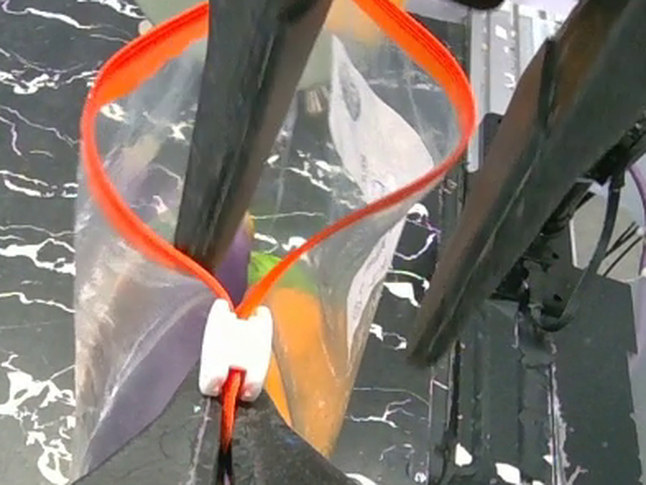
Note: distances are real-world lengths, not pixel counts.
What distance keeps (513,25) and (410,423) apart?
479mm

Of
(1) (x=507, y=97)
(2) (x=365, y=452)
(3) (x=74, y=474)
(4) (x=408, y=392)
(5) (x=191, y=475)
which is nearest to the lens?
(5) (x=191, y=475)

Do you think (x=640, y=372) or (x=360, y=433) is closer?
(x=360, y=433)

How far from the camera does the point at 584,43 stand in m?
0.115

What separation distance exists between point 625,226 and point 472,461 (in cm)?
26.1

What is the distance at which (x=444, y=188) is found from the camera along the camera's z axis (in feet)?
1.890

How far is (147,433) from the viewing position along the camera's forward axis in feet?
0.330

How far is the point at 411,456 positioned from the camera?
16.52 inches

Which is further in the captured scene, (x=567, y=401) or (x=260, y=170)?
(x=567, y=401)

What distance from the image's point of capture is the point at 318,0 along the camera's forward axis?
0.437ft

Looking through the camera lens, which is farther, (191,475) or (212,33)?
(212,33)

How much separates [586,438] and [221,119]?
40.9cm

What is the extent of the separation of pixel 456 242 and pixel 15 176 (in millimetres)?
422

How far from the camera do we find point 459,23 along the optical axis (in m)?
0.746

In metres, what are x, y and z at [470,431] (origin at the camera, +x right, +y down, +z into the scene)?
(0.090, 0.117, 0.443)

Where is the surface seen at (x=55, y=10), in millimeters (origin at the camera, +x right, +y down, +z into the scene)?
(-233, -202, 608)

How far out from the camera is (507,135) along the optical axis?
0.133 m

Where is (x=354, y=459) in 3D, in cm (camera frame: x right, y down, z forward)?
(1.7, 12.6, 40.9)

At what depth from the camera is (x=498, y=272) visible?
125 millimetres

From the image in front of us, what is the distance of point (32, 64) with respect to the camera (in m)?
0.556

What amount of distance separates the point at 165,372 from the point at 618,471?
38.7cm

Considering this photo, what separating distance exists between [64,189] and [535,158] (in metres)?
0.424

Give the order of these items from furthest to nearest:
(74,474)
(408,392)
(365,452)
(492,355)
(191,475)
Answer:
(492,355)
(408,392)
(365,452)
(74,474)
(191,475)
